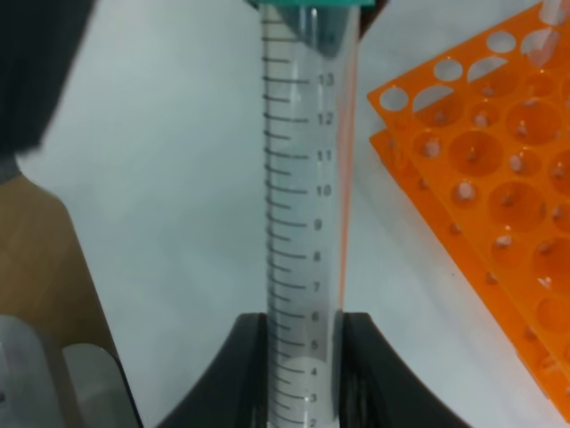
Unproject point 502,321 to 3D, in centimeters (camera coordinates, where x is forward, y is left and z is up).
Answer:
(30.2, -11.9, -5.9)

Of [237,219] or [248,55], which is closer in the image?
[237,219]

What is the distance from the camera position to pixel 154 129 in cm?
39.8

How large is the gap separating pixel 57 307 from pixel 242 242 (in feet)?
3.138

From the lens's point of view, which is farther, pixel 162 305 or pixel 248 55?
pixel 248 55

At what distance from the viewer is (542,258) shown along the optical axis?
284mm

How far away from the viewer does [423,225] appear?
0.340m

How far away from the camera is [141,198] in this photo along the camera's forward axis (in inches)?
14.91

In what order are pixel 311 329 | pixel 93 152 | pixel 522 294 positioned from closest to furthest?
pixel 311 329 → pixel 522 294 → pixel 93 152

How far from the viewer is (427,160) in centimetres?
30.2

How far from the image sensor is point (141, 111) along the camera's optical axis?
1.331 ft

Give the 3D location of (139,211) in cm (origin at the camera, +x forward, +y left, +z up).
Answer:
(37.5, 10.2, 0.2)

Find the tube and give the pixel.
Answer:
(303, 195)

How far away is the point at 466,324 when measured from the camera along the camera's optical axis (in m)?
0.315

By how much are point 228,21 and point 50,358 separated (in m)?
0.427

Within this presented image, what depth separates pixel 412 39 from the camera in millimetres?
389

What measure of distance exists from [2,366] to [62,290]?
1.988 feet

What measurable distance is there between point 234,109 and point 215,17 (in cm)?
8.6
